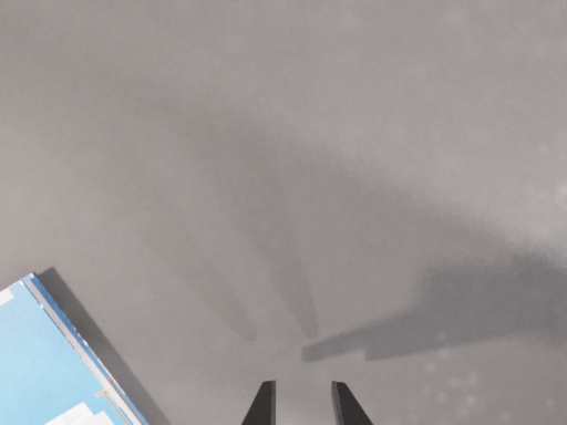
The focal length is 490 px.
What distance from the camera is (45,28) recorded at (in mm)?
166

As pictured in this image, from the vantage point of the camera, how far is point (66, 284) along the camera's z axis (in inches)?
7.29

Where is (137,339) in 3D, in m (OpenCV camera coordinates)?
(-0.056, 0.049, 0.191)

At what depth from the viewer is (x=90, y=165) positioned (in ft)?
0.58

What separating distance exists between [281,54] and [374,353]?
0.12m

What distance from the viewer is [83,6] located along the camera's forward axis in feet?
0.54

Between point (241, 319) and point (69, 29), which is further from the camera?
point (241, 319)

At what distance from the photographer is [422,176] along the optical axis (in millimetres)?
183

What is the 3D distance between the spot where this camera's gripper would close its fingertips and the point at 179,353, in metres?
0.05

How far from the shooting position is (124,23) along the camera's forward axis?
167 millimetres

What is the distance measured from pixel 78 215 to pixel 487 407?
180mm

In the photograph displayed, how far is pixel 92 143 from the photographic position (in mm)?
175

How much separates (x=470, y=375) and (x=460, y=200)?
0.240ft

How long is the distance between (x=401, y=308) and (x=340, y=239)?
3.7cm

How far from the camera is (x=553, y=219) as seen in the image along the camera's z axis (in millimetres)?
189

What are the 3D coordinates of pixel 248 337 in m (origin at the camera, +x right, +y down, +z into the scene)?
(-0.014, 0.049, 0.193)

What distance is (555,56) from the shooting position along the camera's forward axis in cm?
17.7

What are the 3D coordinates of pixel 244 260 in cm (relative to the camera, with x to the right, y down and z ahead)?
(-1.5, 1.8, 18.7)

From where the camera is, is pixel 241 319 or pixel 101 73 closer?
pixel 101 73

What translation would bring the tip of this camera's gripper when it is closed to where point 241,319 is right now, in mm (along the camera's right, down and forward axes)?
(-23, -22, 11)

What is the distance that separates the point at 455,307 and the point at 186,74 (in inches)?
5.30
